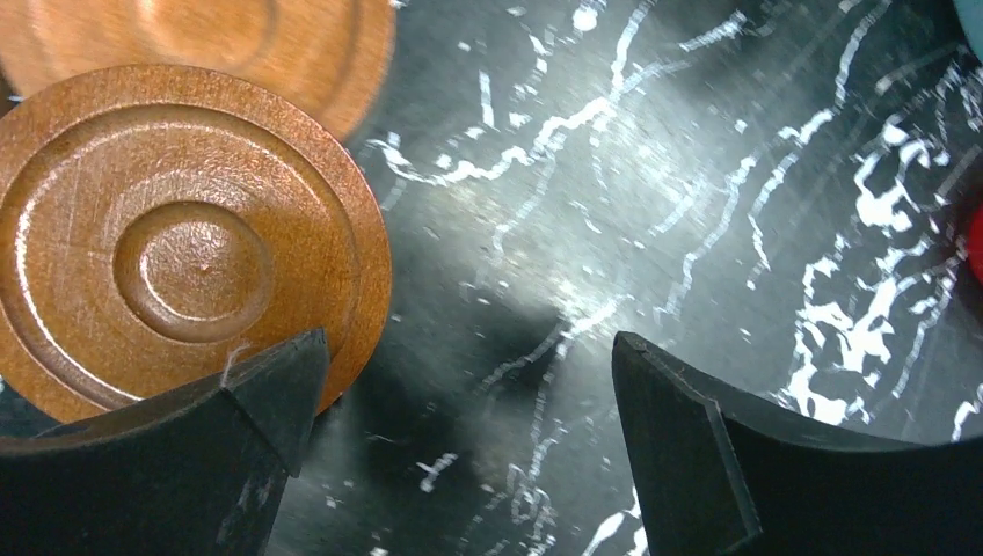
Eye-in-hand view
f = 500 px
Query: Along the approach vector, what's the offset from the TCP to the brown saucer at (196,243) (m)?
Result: 0.020 metres.
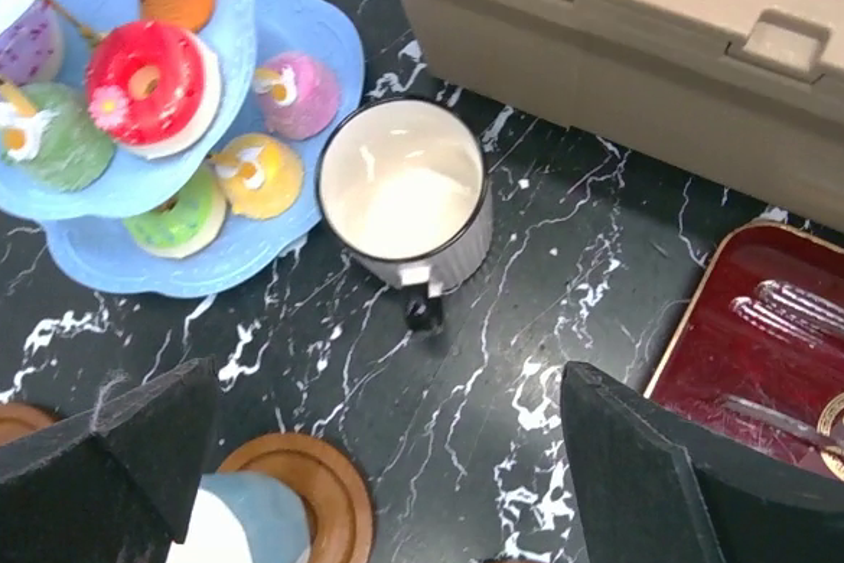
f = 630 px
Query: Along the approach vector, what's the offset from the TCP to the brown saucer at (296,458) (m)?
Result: 0.090 metres.
